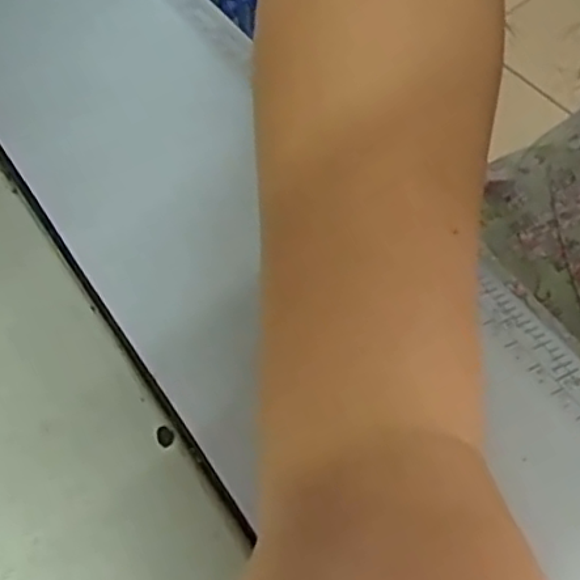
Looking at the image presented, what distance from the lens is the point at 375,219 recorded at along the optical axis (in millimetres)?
203

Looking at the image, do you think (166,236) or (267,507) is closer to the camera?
(267,507)

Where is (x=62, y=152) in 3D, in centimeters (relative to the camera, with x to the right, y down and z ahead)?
(-9.1, -5.5, 30.0)

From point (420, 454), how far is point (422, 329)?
0.03 meters

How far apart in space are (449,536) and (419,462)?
0.02 metres

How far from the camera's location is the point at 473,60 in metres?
0.23

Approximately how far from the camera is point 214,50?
0.32 meters

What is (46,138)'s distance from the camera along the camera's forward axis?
30.4 centimetres

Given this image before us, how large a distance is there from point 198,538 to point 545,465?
10.1 centimetres

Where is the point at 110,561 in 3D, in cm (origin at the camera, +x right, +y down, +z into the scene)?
(-5.1, 7.7, 22.3)

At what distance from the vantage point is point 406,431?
0.18 m

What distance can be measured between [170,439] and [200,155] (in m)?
0.11

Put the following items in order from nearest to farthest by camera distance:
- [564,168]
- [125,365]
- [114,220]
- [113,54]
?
[125,365] → [114,220] → [113,54] → [564,168]

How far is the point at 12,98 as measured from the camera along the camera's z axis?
310mm

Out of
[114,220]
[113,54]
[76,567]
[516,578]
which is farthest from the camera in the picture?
[113,54]

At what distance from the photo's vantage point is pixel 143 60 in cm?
31.9

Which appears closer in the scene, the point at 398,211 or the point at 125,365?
the point at 398,211

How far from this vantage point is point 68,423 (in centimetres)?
24.3

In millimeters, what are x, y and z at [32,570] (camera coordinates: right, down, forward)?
(-74, 80, 224)

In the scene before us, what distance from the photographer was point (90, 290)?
26.7 centimetres

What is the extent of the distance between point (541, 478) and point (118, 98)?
0.690 ft
